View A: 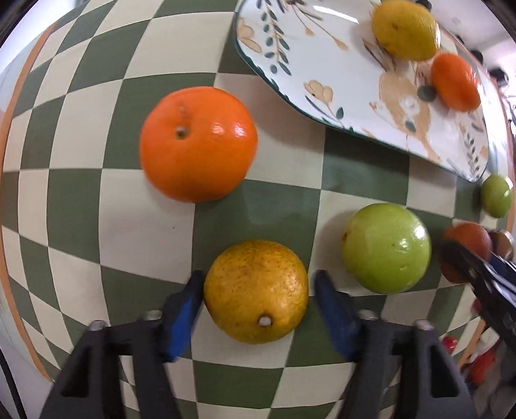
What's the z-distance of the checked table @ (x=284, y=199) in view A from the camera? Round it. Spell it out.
thirteen centimetres
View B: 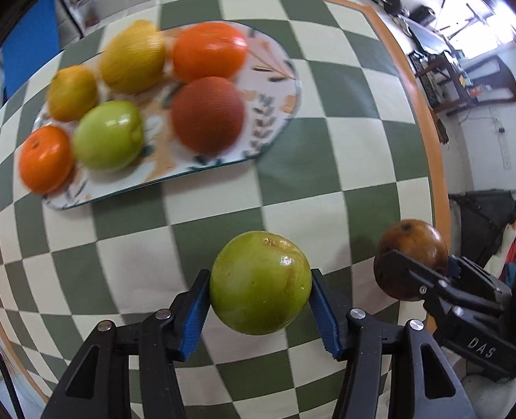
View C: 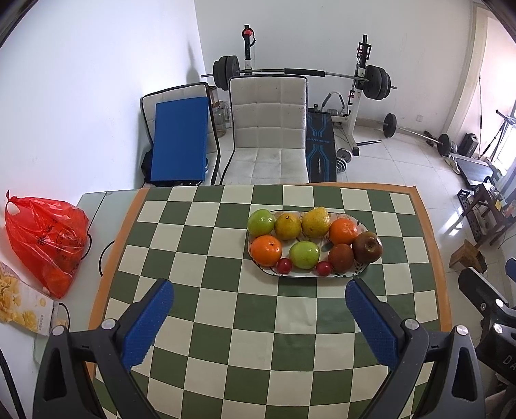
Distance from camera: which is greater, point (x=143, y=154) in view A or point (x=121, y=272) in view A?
point (x=121, y=272) in view A
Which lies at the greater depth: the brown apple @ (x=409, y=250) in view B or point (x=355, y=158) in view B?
point (x=355, y=158) in view B
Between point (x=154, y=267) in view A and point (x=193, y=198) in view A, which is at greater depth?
point (x=154, y=267) in view A
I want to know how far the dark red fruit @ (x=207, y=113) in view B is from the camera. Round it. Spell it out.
twelve centimetres
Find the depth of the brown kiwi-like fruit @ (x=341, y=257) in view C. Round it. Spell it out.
thirty-six centimetres
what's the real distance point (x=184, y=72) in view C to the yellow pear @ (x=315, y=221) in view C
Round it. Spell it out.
one hundred sixty-five centimetres
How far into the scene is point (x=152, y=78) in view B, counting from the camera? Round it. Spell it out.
thirteen centimetres
